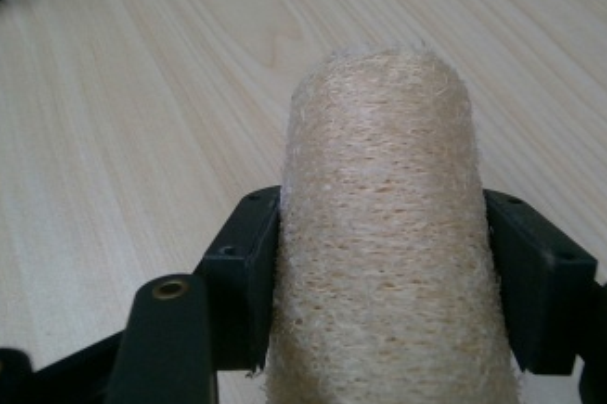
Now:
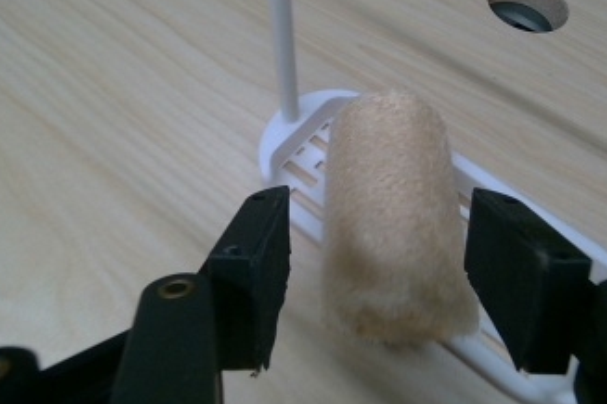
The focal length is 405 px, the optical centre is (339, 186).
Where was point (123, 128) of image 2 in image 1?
[501, 125]
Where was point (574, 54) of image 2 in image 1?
out of view
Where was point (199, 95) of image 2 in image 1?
[580, 113]
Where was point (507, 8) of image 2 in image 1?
out of view
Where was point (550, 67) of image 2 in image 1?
out of view
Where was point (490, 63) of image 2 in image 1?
out of view
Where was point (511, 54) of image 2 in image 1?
out of view
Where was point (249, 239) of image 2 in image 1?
on the gripper
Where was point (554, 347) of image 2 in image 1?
on the gripper
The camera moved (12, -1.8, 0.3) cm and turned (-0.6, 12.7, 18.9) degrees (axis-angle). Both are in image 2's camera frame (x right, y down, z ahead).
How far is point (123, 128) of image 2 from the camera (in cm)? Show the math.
Same point in image 1: (501, 125)
Lens distortion: small
Without the rotation = (501, 125) rotated by (0.6, -12.7, -18.9) degrees = (379, 92)
Disparity in x = 379 - 123 = 256 px
Pixels from centre = 379 - 339 = 40 px
Depth = (focal length * move right - pixels from centre * move ahead) / disparity = (405 * 12 - 40 * 0.3) / 256 = (4860 - 12) / 256 = 4848 / 256 = 18.9 cm
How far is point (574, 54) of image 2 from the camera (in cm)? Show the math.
Same point in image 1: out of view, so can't triangulate
Estimated depth: about 22.4 cm
